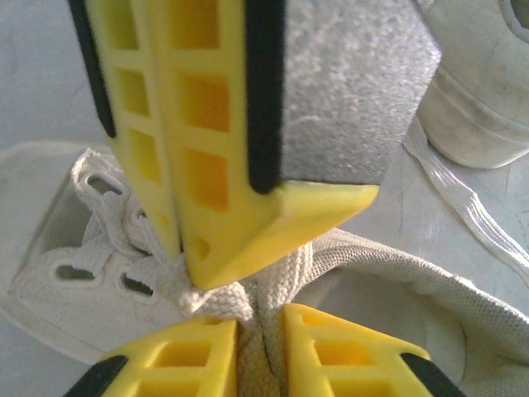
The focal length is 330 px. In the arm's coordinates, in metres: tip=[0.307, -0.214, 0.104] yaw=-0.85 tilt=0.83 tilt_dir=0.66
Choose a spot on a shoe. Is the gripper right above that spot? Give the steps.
Shoe: pixel (473, 113)
Spot straight below the gripper: (262, 322)
Offset right in the picture ≈ 0.127 m
Offset up in the picture ≈ 0.112 m
Picture right, in the arm's axes = (cos(yaw), sin(yaw)) = (cos(-0.85), sin(-0.85)) = (0.660, -0.751)
Picture up, in the arm's axes = (-sin(yaw), cos(yaw)) = (0.751, 0.660)
Move = offset right × picture right + offset up × picture up = 0.127 × (0.660, -0.751) + 0.112 × (0.751, 0.660) = (0.168, -0.021) m
New position = tip + move = (0.307, -0.214) + (0.168, -0.021) = (0.475, -0.235) m
Length of the move = √(0.168² + (-0.021)²) = 0.169 m
Lined up (within 0.02 m)? 0.169 ≥ 0.02, so no
